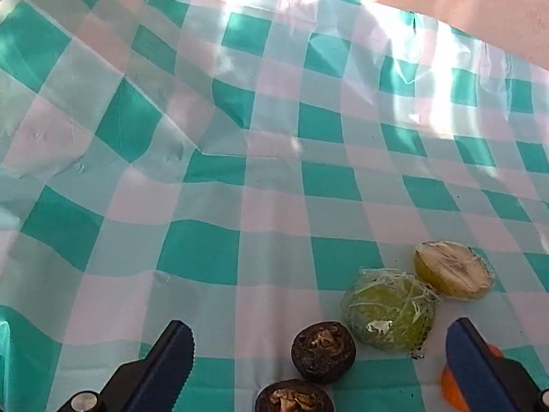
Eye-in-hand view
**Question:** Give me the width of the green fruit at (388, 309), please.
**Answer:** 6 centimeters

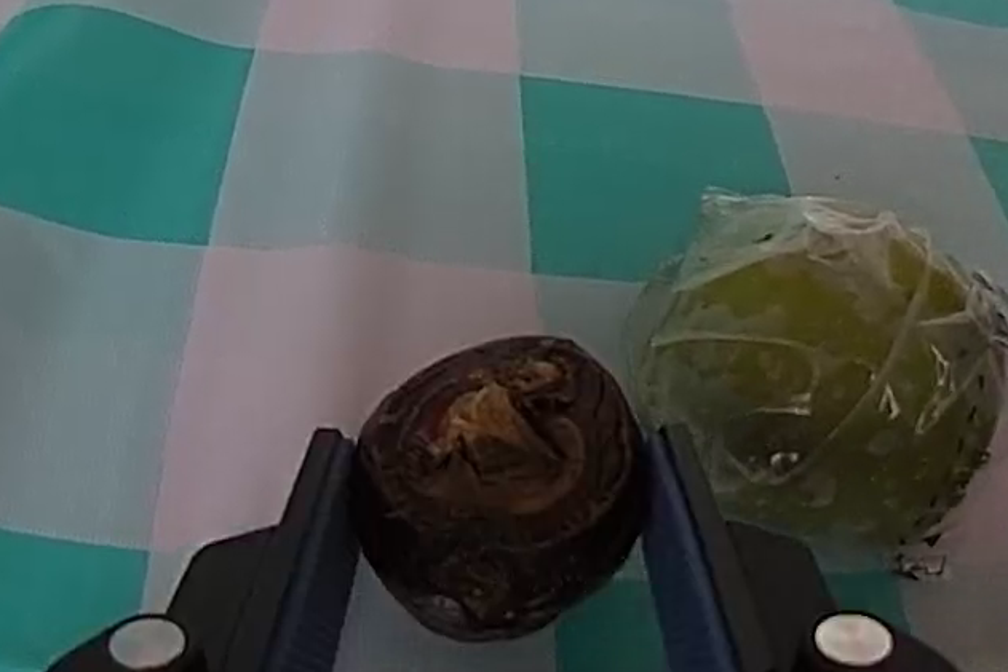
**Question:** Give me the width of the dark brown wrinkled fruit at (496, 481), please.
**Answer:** 4 centimeters

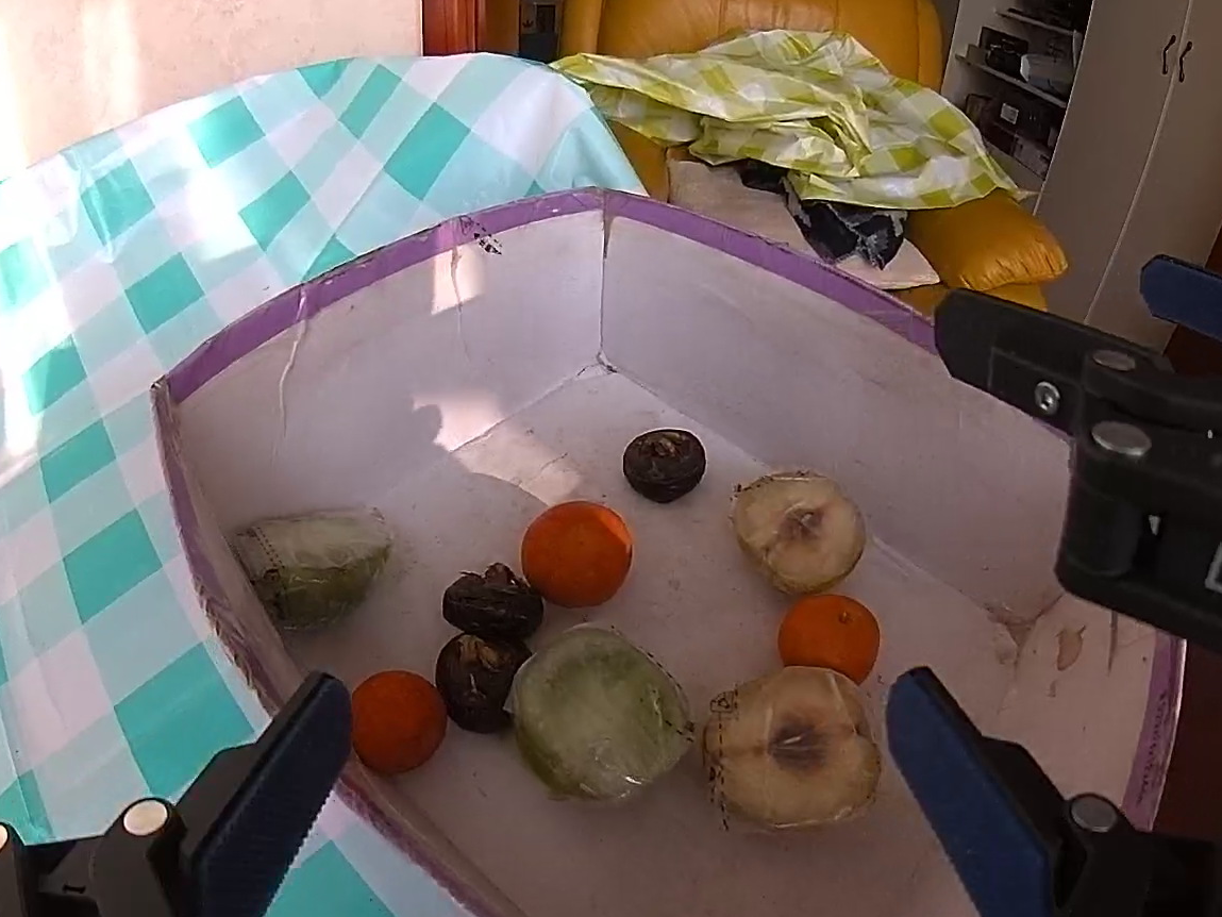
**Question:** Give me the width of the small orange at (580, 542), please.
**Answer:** 4 centimeters

